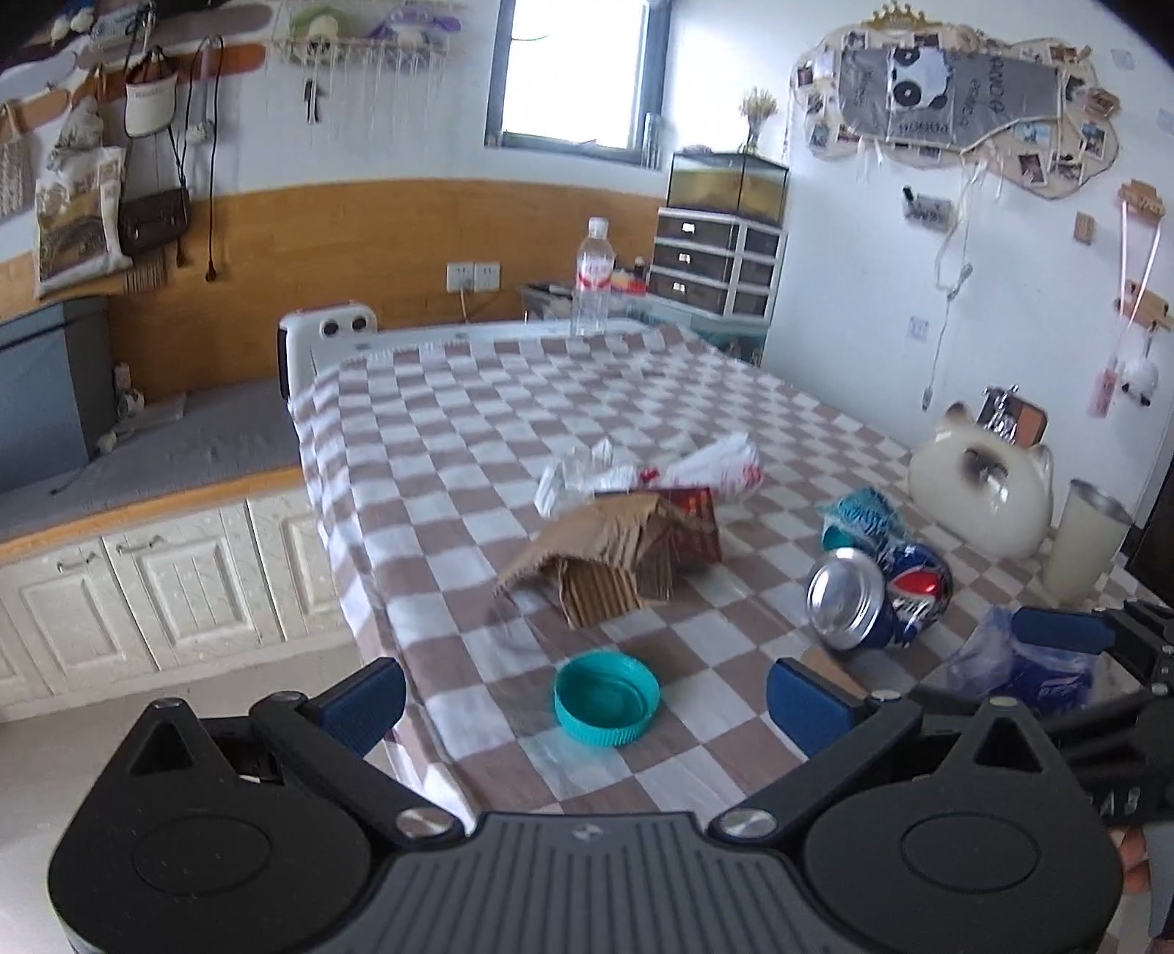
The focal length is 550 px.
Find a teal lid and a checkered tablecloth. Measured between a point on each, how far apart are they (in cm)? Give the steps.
Teal lid: pixel (605, 698), depth ~ 26.2 cm
Checkered tablecloth: pixel (477, 412), depth ~ 58.1 cm
Gap across the image ~ 25.1 cm
Depth gap = 58.1 - 26.2 = 31.9 cm
Total distance = sqrt(gap across the image**2 + depth gap**2) = sqrt(25.1**2 + 31.9**2) = 40.6 cm
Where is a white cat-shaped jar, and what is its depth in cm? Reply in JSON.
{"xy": [983, 492], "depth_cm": 42.6}
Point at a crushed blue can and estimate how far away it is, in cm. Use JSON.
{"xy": [877, 595], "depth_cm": 27.9}
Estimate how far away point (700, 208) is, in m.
1.306
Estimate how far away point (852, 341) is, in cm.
123.7
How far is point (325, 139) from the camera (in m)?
1.053
